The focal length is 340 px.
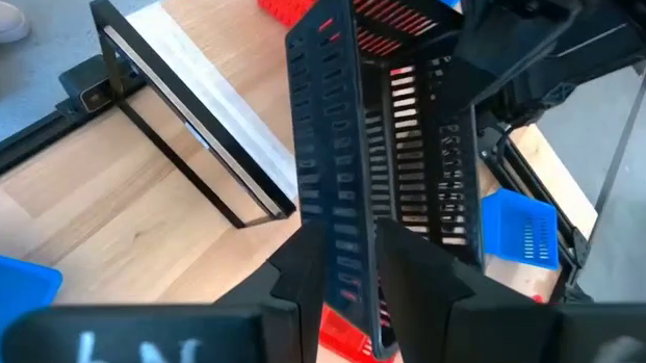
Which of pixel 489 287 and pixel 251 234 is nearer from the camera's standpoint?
pixel 489 287

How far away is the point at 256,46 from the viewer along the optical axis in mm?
299

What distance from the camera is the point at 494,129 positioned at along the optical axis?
1.942 feet

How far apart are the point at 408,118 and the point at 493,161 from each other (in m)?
0.48

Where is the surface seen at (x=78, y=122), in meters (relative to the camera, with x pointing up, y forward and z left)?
(0.063, 0.351, 0.259)

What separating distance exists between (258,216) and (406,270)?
1.164 ft

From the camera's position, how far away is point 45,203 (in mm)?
330

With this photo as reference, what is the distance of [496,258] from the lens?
1.954 ft

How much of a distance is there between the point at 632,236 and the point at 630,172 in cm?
48.1

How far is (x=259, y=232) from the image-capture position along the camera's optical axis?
0.42 metres

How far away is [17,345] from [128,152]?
0.39 m

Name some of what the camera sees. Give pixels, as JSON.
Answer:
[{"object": "mesh wall", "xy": [345, 172]}]

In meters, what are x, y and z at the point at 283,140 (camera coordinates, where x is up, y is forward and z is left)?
(0.035, 0.292, 0.034)

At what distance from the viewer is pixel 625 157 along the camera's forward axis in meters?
2.44

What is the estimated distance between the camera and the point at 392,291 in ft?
0.30

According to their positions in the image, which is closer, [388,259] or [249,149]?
[388,259]

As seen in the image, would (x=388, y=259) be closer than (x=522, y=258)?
Yes

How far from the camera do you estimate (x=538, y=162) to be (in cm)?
69.7
